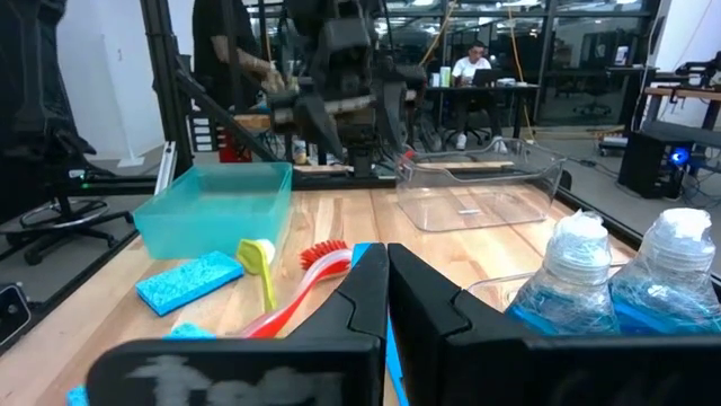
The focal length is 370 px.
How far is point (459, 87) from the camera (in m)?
3.720
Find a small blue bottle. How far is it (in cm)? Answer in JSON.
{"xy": [661, 288], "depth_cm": 19.6}
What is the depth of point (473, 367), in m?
0.050
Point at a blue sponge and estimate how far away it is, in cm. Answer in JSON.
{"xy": [176, 287], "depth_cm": 41.0}
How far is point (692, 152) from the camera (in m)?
2.849
